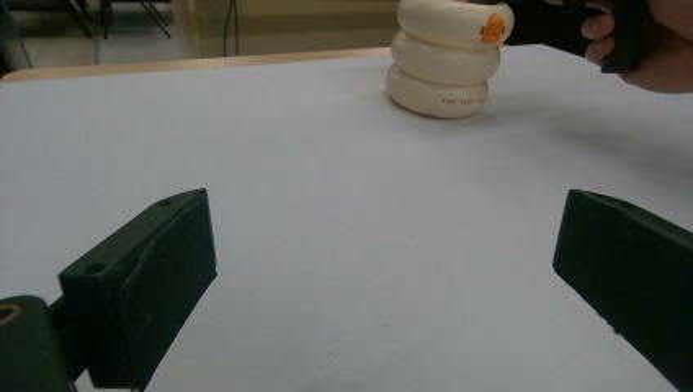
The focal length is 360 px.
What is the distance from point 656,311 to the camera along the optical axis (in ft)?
0.23

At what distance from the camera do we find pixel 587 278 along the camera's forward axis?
0.285 ft

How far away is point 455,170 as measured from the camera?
0.884 feet

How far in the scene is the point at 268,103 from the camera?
1.086 ft

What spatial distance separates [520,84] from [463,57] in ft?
0.65

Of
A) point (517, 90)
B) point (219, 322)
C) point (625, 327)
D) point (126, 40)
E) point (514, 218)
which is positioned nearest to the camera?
point (625, 327)

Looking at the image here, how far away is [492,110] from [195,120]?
0.29 meters

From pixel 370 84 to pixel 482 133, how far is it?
139 mm

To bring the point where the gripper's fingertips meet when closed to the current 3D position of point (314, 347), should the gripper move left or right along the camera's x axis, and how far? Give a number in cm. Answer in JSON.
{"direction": "left", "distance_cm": 2.3}

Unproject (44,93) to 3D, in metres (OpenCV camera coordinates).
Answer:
(-0.258, -0.088, 0.301)

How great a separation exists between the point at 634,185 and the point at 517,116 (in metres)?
0.13

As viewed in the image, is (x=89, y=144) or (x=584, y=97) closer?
(x=89, y=144)

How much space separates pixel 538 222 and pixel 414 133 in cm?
12.8

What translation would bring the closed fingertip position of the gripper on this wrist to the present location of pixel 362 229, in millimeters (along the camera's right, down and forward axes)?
(-1, 17, 96)

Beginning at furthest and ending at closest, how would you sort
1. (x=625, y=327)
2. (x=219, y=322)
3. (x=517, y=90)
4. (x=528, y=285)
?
1. (x=517, y=90)
2. (x=528, y=285)
3. (x=219, y=322)
4. (x=625, y=327)

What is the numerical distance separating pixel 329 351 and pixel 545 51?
64.8 cm

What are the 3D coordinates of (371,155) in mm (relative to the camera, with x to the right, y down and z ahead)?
(19, -31, 275)

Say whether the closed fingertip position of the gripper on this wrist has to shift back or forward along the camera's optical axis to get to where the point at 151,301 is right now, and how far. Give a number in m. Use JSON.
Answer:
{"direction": "back", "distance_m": 0.046}

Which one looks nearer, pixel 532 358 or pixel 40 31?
pixel 532 358

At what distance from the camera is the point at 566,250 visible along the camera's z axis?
9.4cm

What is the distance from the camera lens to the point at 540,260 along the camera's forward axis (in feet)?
0.66

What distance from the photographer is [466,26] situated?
0.29 m

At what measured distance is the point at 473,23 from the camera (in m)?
0.28

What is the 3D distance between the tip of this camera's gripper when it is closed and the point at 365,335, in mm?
72

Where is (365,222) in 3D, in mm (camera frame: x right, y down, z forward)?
(11, 16, 212)

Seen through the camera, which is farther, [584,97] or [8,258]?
[584,97]

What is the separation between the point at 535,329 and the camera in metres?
0.17
